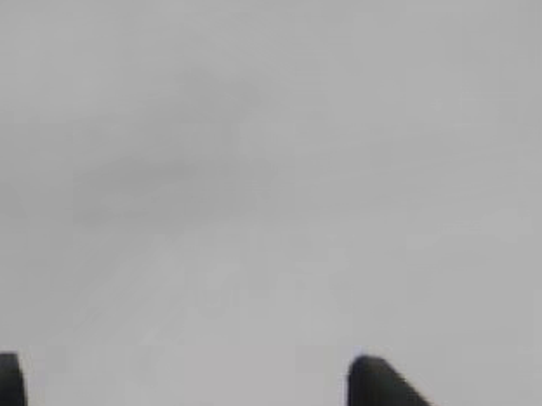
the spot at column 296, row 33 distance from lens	0.347m
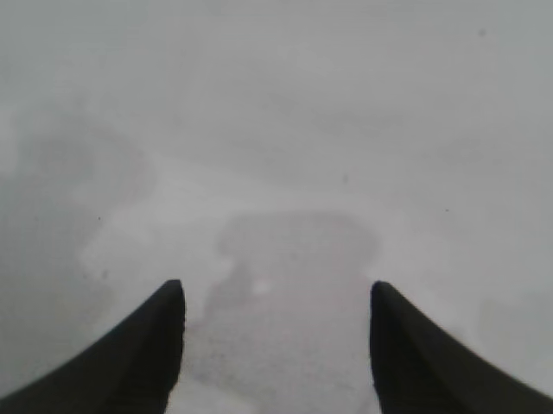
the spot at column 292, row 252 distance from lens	0.240m
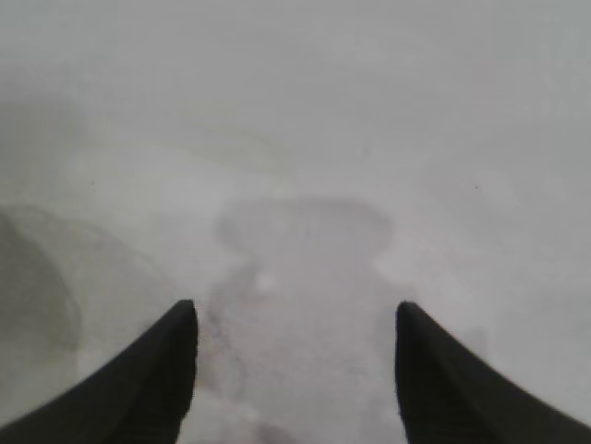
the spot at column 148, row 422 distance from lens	0.085m
